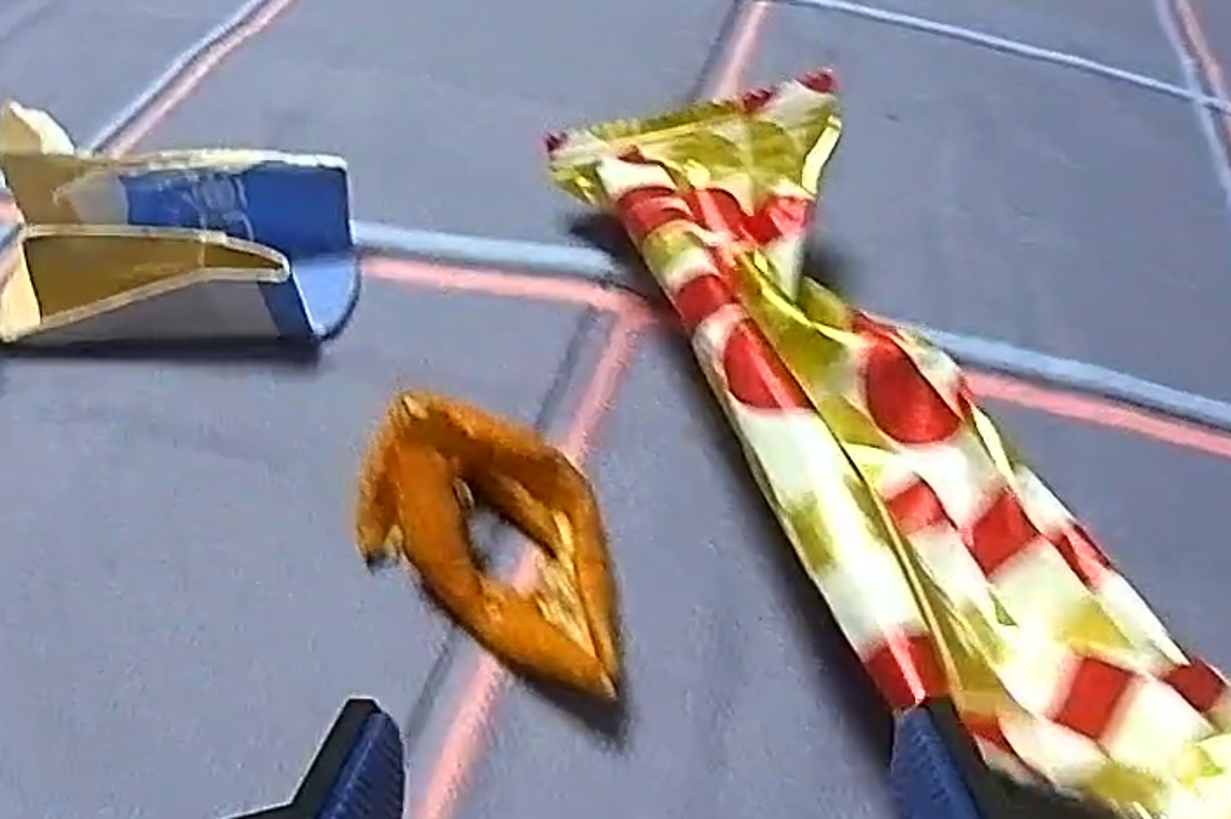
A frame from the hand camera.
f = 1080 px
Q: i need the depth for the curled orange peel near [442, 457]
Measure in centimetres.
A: roughly 16.7 centimetres
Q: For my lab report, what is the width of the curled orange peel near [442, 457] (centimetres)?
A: roughly 3.1 centimetres
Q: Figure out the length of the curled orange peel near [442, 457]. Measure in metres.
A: roughly 0.047 metres
